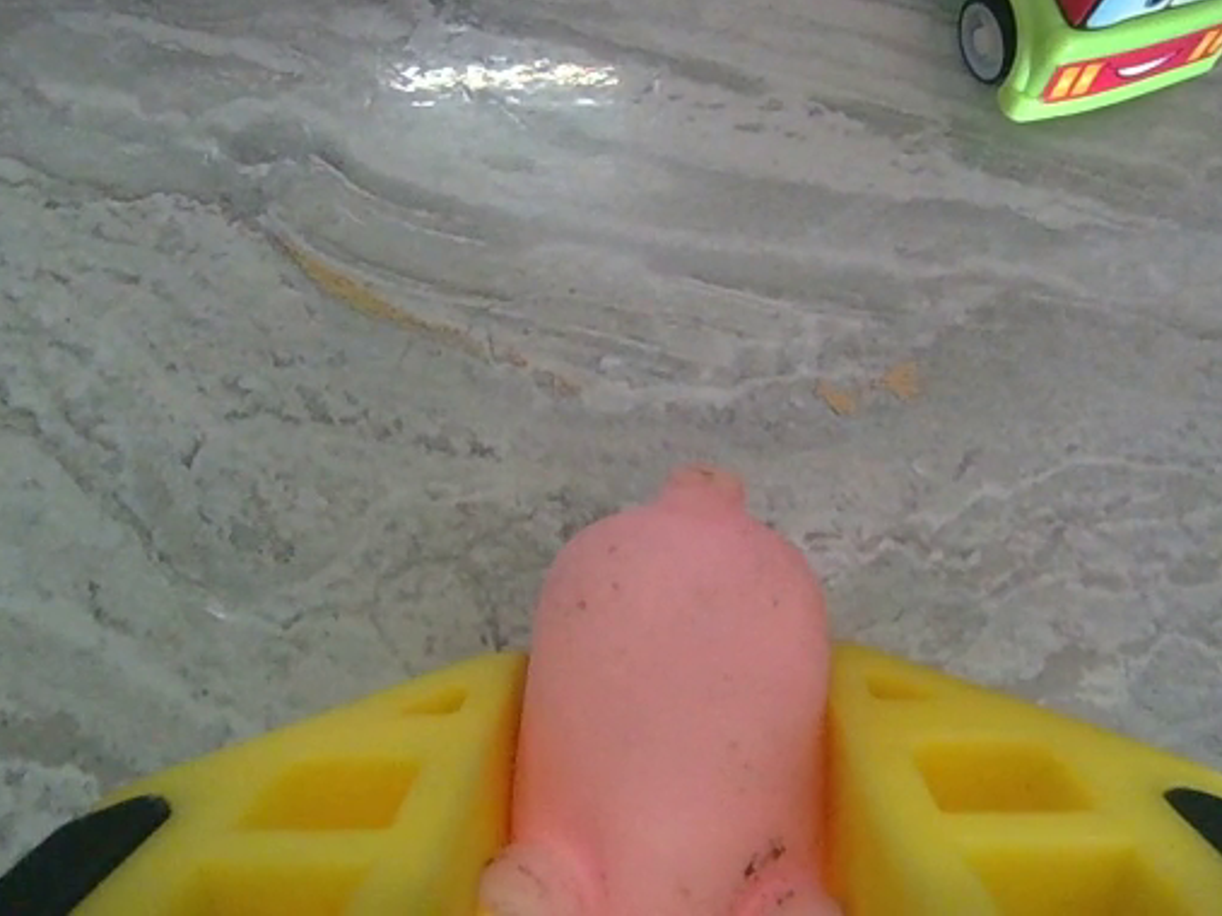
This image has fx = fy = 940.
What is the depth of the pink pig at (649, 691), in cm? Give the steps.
Real size ≈ 2.5 cm
Endpoints: (526, 691), (827, 691)
Size in pixels = 827 - 526 = 301 px
Depth = focal length * real size / size in pixels = 940 * 2.5 / 301 = 7.8 cm
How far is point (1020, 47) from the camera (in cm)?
10.2
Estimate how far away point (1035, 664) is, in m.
0.099
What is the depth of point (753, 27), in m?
0.118
